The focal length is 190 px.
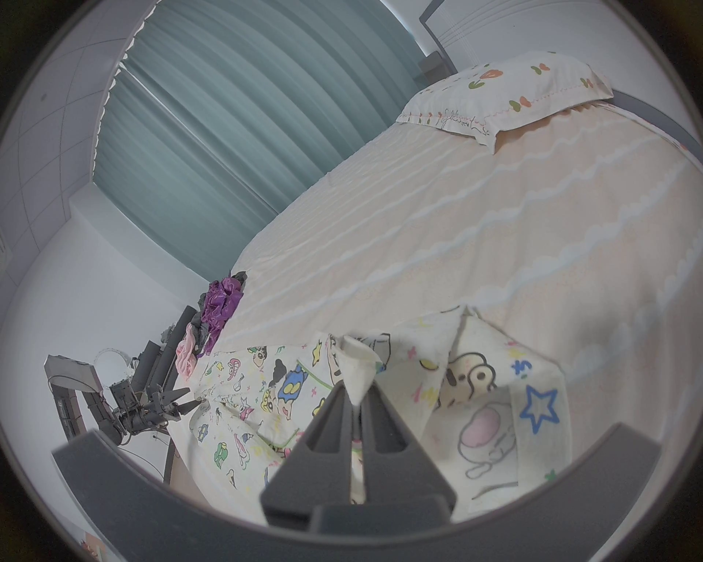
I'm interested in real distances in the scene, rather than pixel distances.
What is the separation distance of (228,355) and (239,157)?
1.55 meters

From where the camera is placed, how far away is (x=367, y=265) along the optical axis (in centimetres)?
26.0

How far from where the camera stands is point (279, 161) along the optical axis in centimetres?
125.3

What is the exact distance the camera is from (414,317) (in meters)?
0.17

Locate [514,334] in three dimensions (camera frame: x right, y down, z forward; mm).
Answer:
(114, 37, 103)

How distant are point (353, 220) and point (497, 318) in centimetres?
32.1

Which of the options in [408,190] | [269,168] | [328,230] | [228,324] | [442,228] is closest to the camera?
[442,228]

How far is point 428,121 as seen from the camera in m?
0.45

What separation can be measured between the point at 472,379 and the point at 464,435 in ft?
0.12

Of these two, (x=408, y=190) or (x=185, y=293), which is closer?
(x=408, y=190)

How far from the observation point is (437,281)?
0.17 meters

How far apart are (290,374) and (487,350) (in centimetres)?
20.2

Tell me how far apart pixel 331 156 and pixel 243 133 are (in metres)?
0.71

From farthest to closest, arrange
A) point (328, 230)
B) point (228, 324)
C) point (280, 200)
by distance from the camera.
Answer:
point (280, 200)
point (228, 324)
point (328, 230)

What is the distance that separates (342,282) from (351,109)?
4.518ft

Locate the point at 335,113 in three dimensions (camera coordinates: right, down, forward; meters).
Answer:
(-0.105, -1.148, 1.026)

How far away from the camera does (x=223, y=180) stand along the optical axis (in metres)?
1.32

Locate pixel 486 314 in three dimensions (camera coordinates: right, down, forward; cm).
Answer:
(10.4, 2.5, 12.5)

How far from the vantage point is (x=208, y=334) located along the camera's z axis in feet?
2.00

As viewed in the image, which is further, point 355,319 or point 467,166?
point 467,166

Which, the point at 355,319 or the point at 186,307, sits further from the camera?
the point at 186,307

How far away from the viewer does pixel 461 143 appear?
289mm

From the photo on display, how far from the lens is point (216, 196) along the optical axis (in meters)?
1.41
